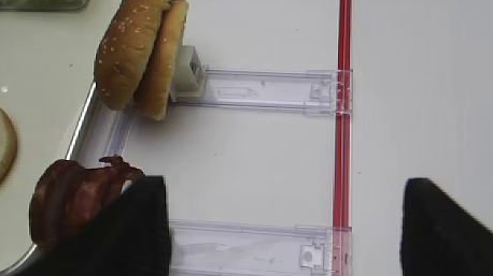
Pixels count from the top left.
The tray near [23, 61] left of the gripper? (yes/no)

yes

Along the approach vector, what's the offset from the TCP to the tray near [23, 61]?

0.269 meters

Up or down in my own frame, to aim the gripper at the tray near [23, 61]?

down

